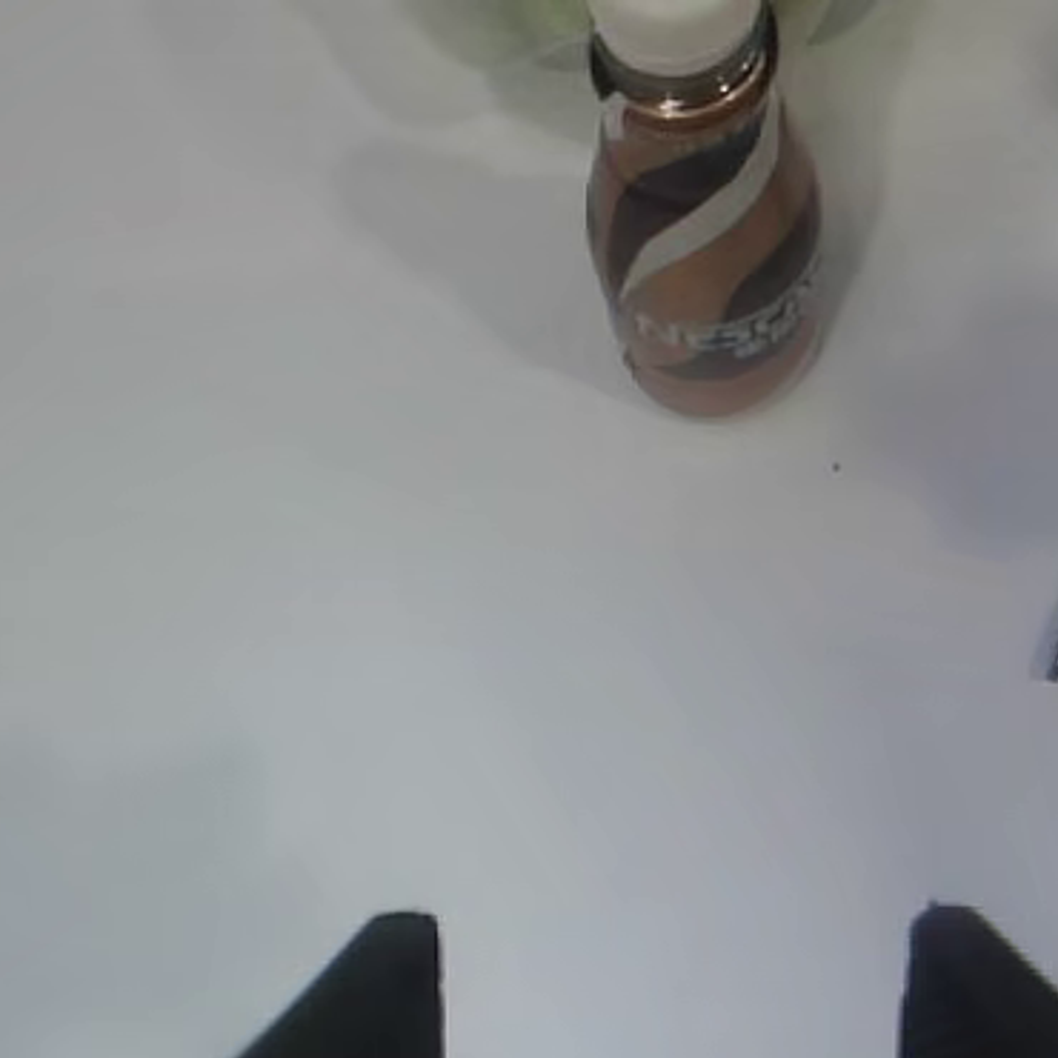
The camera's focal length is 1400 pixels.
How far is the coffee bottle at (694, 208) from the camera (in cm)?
32.8
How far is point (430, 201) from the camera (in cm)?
42.9
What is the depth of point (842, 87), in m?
0.42
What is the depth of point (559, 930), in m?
0.38
